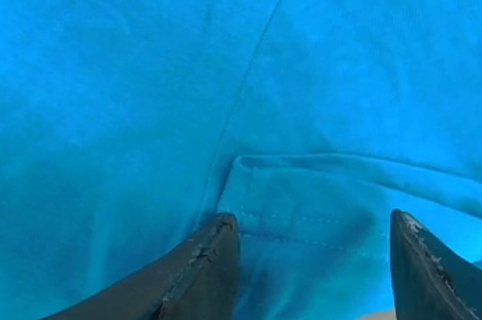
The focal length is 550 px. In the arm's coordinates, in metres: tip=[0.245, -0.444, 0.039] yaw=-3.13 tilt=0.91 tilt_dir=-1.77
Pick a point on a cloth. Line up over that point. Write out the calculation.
Cloth: pixel (135, 29)
Where the gripper would land: (308, 225)
Error right in the image: about -0.045 m
Error up in the image: about 0.052 m
Image right, in the arm's axes = (cos(yaw), sin(yaw)) = (cos(-3.13), sin(-3.13)) = (-1.000, -0.012)
Image up, in the arm's axes = (-sin(yaw), cos(yaw)) = (0.012, -1.000)
Move = error right * image right + error up * image up = -0.045 * (-1.000, -0.012) + 0.052 * (0.012, -1.000) = (0.046, -0.051) m
Target = tip + move = (0.245, -0.444) + (0.046, -0.051) = (0.291, -0.495) m
Length of the move = sqrt(0.046^2 + (-0.051)^2) = 0.069 m
Lined up before moving (within 0.02 m)? 0.069 >= 0.02, so no
